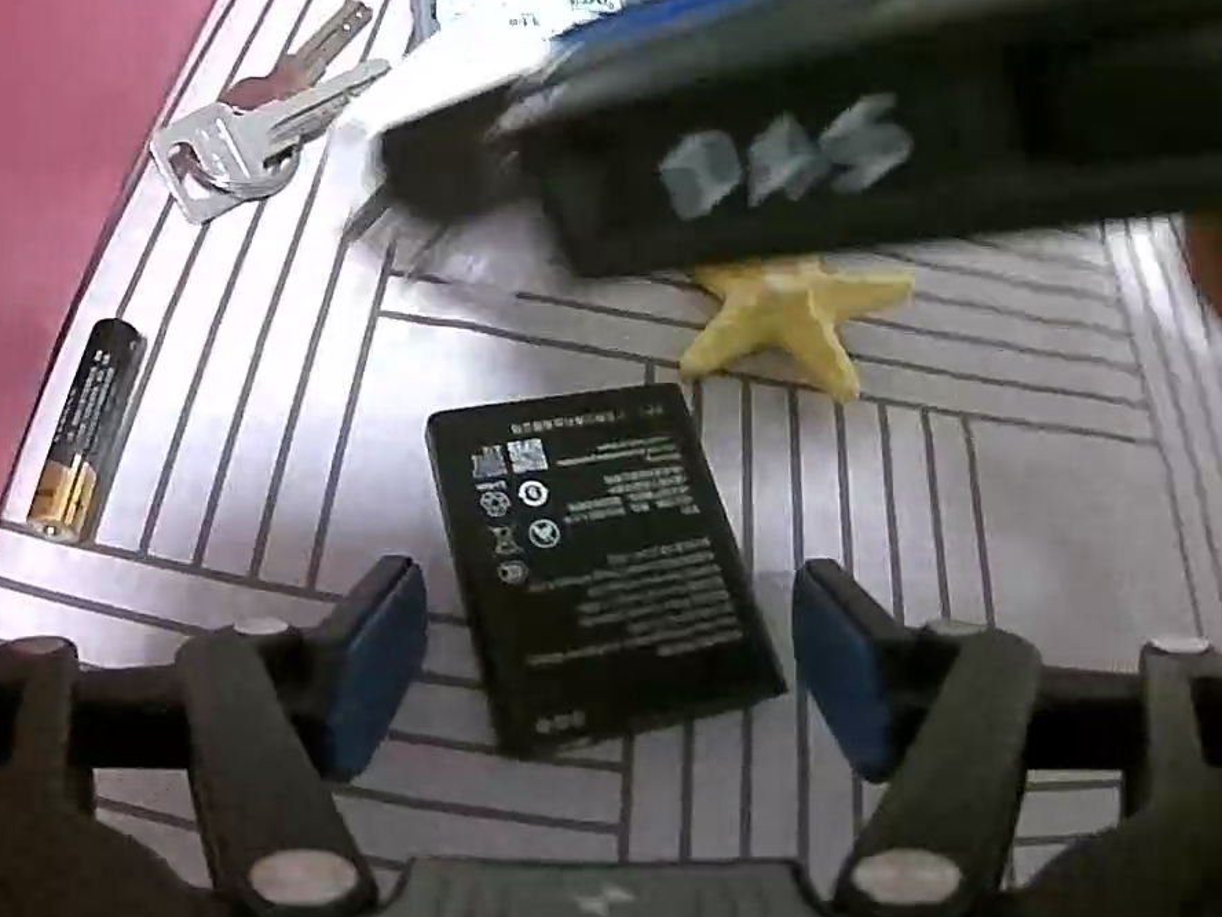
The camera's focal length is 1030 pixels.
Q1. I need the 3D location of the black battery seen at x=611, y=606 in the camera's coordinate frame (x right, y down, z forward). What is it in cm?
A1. [0.3, 4.4, 16.8]

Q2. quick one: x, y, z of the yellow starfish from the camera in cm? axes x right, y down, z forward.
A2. [3.9, -0.7, 20.7]

